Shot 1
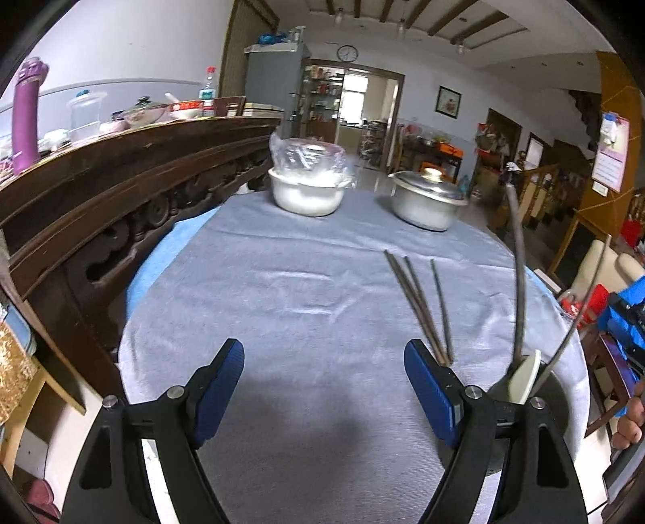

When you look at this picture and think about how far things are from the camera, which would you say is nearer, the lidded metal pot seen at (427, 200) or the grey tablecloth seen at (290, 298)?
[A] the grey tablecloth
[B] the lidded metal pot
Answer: [A] the grey tablecloth
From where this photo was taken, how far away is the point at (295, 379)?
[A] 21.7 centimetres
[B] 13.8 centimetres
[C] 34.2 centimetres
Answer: [A] 21.7 centimetres
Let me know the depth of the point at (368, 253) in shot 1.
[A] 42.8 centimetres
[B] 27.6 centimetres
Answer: [A] 42.8 centimetres
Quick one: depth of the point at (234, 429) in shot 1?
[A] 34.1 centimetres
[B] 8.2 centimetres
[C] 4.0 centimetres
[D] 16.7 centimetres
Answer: [D] 16.7 centimetres
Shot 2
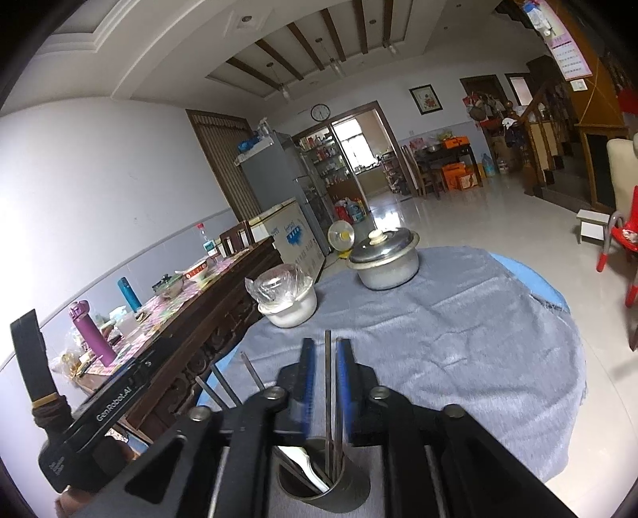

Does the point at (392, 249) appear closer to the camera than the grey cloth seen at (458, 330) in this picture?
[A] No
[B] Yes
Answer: [A] No
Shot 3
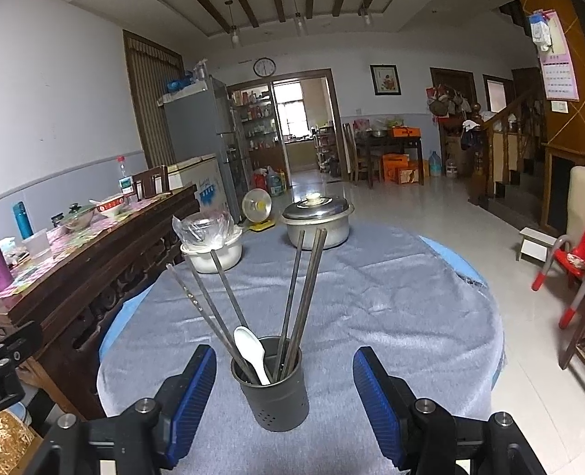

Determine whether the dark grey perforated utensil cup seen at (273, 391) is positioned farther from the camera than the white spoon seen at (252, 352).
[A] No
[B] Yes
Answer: [A] No
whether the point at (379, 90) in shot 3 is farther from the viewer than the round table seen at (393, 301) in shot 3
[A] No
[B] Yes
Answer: [B] Yes
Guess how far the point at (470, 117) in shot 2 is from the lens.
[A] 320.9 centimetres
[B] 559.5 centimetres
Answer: [A] 320.9 centimetres
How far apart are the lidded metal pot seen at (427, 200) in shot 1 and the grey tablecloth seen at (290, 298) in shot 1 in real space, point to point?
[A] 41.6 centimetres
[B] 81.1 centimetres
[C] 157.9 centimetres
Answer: [A] 41.6 centimetres
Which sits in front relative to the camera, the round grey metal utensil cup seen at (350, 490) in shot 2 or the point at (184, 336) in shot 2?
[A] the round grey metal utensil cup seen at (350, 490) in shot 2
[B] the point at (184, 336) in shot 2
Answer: [A] the round grey metal utensil cup seen at (350, 490) in shot 2
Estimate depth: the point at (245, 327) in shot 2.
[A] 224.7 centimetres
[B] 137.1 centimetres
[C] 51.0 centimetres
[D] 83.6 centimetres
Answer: [D] 83.6 centimetres
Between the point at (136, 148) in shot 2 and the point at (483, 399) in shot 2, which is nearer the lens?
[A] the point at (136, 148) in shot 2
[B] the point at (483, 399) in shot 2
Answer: [B] the point at (483, 399) in shot 2
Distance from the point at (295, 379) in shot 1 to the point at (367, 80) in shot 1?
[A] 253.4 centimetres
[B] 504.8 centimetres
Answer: [B] 504.8 centimetres
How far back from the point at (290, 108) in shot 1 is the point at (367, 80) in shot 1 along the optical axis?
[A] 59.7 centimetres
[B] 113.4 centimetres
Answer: [B] 113.4 centimetres
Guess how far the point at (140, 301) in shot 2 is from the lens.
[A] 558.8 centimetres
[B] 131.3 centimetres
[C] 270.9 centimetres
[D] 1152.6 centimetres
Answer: [B] 131.3 centimetres
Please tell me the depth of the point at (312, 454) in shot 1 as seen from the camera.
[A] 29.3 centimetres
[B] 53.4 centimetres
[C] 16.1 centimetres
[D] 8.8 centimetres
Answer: [C] 16.1 centimetres
